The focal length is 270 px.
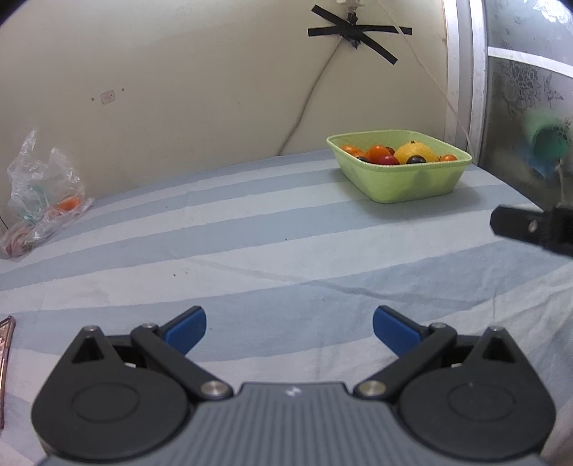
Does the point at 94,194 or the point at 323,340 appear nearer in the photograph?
the point at 323,340

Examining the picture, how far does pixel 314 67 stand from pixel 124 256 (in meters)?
0.462

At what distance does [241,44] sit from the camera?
1.259ft

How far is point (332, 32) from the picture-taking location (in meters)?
0.388

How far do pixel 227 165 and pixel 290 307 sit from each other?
1.352 ft

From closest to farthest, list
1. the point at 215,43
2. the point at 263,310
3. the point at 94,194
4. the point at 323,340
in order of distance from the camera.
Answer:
the point at 323,340, the point at 263,310, the point at 215,43, the point at 94,194

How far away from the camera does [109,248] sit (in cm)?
30.2

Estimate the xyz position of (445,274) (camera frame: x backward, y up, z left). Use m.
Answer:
(-0.206, -0.025, -0.133)

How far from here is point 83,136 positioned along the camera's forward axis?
0.406 meters

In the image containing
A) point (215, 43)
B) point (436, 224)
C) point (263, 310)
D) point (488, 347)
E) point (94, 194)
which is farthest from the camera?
point (94, 194)

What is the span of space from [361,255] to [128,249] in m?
0.276

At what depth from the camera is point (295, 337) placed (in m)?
0.181

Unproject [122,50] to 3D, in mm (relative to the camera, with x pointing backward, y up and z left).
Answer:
(-329, 380, 332)

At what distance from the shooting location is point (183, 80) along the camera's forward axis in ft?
1.327

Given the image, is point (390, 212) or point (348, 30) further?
point (348, 30)

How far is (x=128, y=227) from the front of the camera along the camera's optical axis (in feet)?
1.120

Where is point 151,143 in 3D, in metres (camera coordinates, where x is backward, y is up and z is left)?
(-0.461, 0.210, 0.289)

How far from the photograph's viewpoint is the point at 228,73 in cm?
41.5

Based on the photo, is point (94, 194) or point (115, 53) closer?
point (115, 53)

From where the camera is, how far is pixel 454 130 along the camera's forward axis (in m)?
0.515

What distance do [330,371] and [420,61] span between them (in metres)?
0.624

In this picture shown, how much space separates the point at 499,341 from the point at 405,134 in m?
0.418

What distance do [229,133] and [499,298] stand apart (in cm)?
51.1
